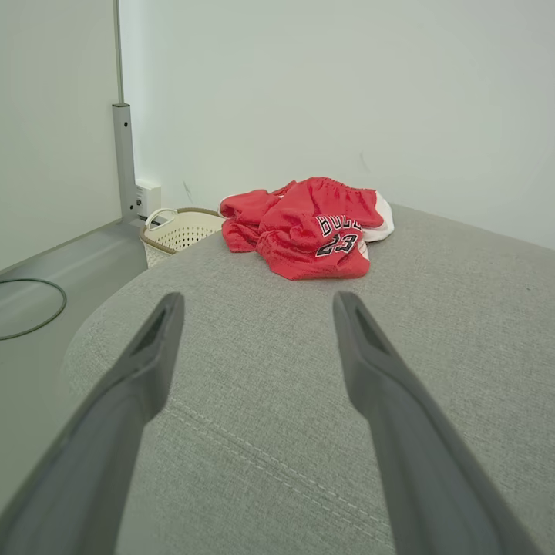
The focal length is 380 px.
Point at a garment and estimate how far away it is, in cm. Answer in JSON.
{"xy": [310, 224], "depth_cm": 34.6}
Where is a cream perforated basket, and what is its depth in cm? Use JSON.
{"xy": [193, 224], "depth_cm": 92.1}
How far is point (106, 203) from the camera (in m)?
0.931
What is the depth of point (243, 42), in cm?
75.9
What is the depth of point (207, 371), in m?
0.270
